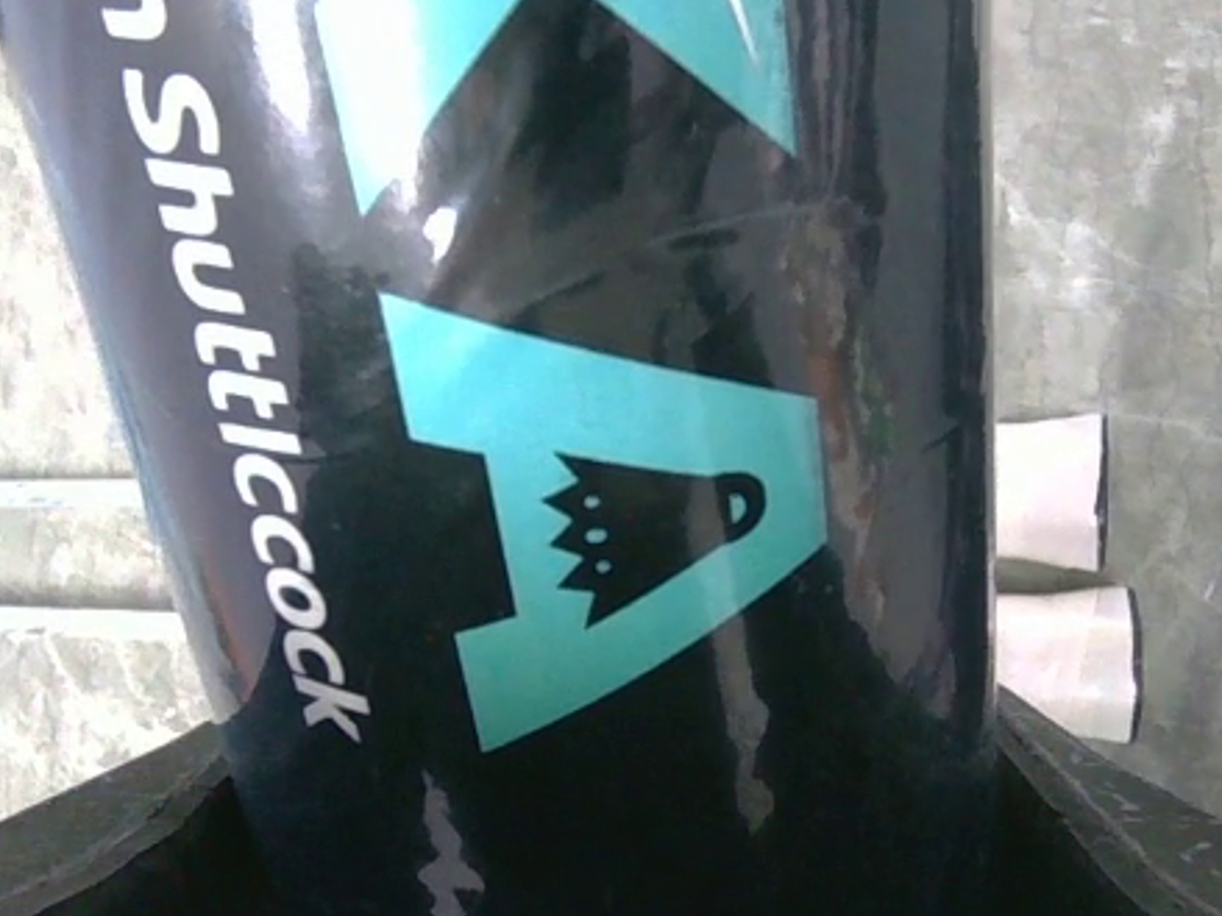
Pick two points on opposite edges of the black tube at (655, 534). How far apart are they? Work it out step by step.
Actual size ≈ 5.7 cm
Edges: (163, 539), (987, 531)
Size in the image = √((987 - 163)² + (539 - 531)²) = 824 px
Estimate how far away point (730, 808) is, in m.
0.080
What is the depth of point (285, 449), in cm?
7.0
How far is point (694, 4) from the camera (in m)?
0.061
